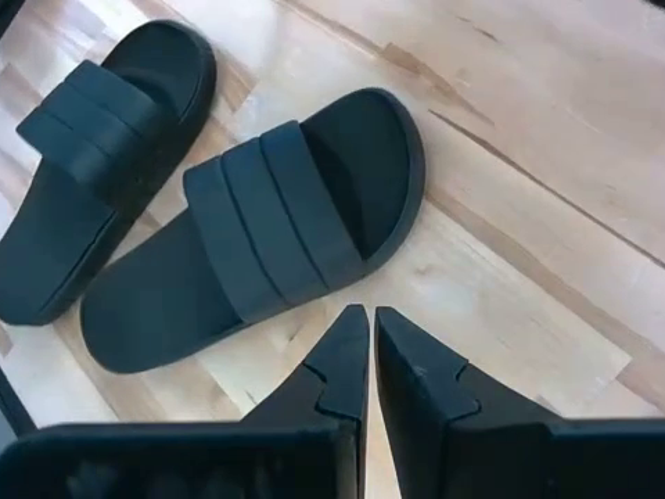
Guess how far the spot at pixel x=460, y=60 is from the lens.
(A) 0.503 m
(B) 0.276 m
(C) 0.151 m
B
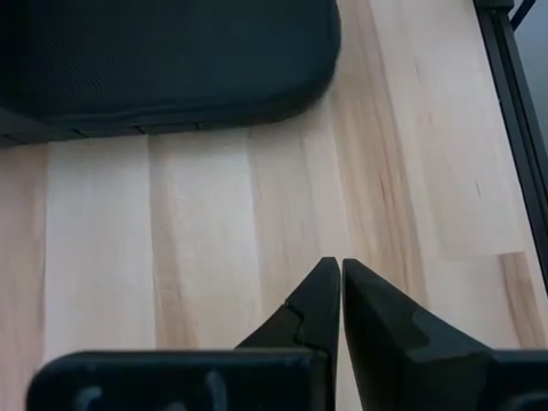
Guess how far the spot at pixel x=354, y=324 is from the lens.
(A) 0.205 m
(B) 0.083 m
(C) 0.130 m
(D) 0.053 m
B
